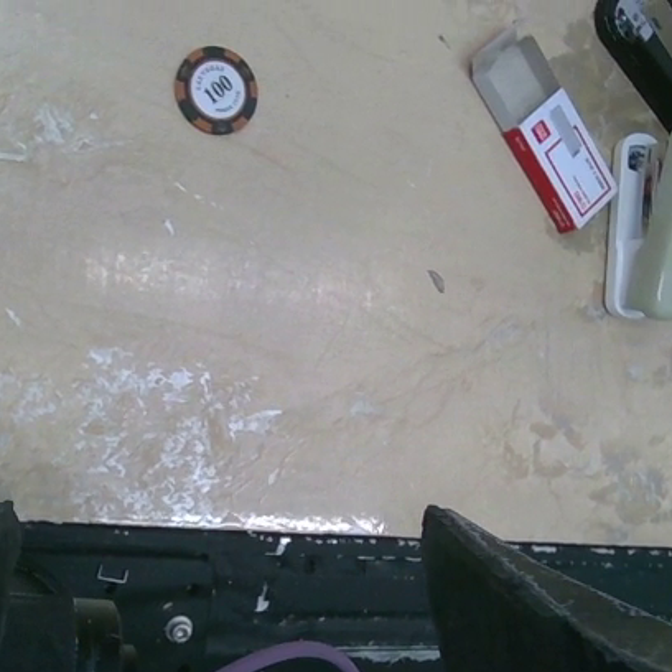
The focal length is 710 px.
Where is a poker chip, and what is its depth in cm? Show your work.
Position in the image: (214, 81)
Opposite edges: (216, 46), (216, 134)
Size in the image = 134 - 46 = 88 px
Actual size ≈ 4.0 cm
Distance from the camera = focal length * actual size / size in the image = 710 * 4.0 / 88 = 32.3 cm
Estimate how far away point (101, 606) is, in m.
0.224
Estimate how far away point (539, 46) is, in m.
0.373
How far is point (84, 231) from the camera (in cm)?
32.0
